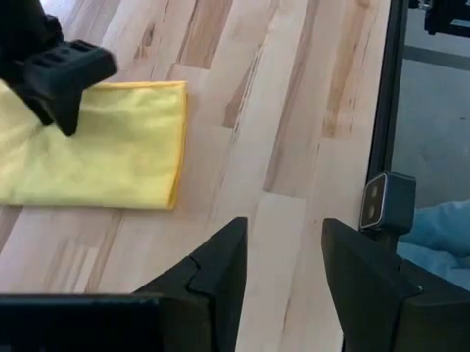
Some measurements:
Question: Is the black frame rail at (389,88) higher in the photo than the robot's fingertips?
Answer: yes

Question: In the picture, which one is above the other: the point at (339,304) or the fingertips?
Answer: the fingertips

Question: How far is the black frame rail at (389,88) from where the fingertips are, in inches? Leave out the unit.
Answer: 11.2

